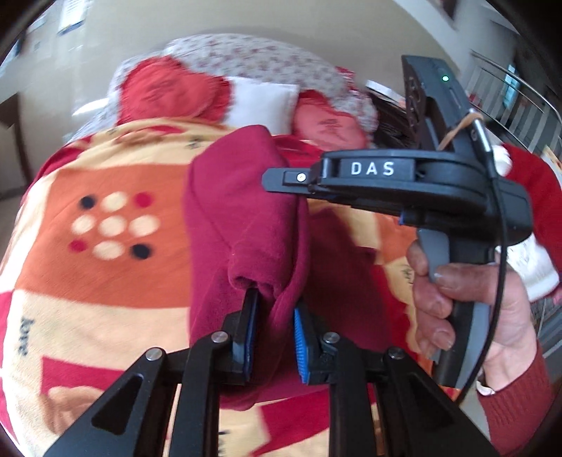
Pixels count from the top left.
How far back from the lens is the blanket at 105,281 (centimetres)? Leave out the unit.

21.4

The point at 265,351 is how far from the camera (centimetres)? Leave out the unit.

9.7

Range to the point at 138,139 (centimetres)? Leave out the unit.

32.5

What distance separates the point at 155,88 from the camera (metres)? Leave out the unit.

0.526

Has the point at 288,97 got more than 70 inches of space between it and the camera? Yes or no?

no

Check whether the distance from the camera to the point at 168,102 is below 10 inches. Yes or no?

no

